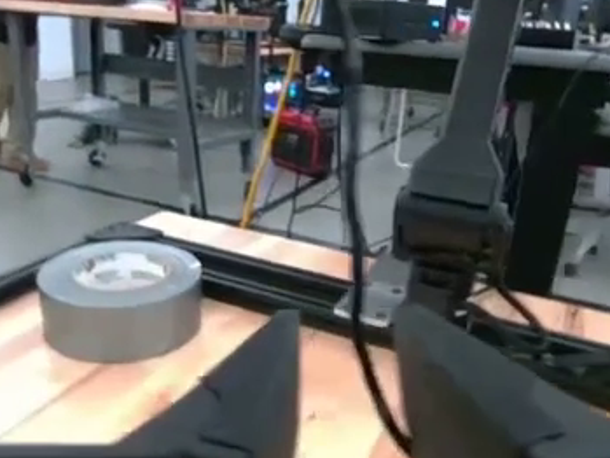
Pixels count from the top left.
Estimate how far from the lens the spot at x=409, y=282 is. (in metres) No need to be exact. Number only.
0.5
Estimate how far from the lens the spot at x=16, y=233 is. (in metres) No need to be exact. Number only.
2.4
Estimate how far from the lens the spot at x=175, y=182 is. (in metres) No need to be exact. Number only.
3.2
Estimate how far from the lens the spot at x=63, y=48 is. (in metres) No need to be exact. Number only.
4.7
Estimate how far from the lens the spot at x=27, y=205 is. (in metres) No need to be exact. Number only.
2.8
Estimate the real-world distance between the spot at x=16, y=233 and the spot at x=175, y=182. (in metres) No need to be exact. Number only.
1.0
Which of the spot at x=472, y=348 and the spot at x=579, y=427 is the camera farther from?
spot at x=472, y=348
